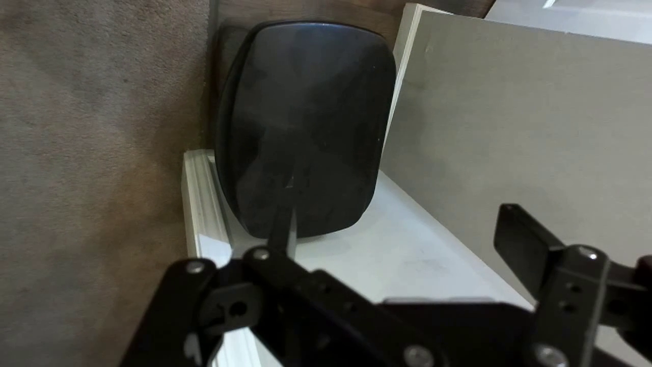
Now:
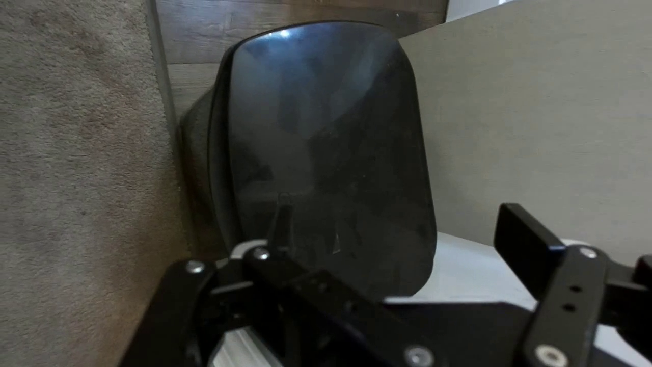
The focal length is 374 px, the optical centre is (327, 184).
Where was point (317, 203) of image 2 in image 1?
[285, 152]
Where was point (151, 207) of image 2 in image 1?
[178, 92]
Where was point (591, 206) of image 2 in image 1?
hidden
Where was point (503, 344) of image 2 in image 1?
on the gripper
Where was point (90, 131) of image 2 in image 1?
[144, 15]
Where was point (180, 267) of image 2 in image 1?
on the gripper
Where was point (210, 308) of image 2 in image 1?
on the gripper
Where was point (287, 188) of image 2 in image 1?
[267, 137]
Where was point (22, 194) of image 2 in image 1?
[82, 51]
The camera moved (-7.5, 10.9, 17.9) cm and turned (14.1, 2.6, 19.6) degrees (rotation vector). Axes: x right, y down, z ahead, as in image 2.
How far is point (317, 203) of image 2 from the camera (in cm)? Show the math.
Match in image 1: (285, 152)
Lens distortion: small
With the camera's turn undone = (285, 152) rotated by (-14.1, -2.6, -19.6) degrees = (275, 262)
Shift in y = 262 - 203 = 59 px
Pixels from centre = 262 - 184 = 78 px
Depth = (focal length * move down - pixels from centre * move ahead) / shift = (374 * 10.9 - 78 * 17.9) / 59 = (4076.6 - 1396.2) / 59 = 2680.4 / 59 = 45.4 cm
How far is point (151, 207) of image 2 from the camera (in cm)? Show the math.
Match in image 1: (178, 92)
Lens distortion: small
With the camera's turn undone = (178, 92) rotated by (-14.1, -2.6, -19.6) degrees = (153, 241)
Shift in y = 241 - 207 = 34 px
Pixels from centre = 241 - 184 = 57 px
Depth = (focal length * move down - pixels from centre * move ahead) / shift = (374 * 10.9 - 57 * 17.9) / 34 = (4076.6 - 1020.3) / 34 = 3056.3 / 34 = 89.9 cm
